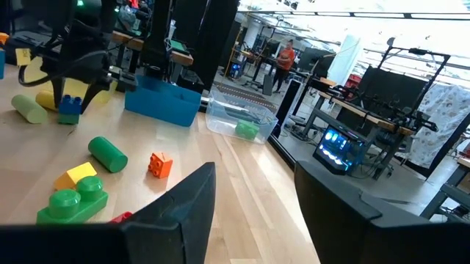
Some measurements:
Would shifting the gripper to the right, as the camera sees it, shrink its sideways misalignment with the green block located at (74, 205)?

No

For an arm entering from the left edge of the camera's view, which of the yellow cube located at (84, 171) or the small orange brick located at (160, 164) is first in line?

The yellow cube

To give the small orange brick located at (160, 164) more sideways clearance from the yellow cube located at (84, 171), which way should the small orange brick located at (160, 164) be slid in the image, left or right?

Right

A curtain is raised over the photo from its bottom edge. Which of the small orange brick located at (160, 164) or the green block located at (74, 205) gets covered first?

The green block

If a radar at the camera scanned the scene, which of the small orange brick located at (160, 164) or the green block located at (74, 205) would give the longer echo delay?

The small orange brick

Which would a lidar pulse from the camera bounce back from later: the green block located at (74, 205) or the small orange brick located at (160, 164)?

The small orange brick

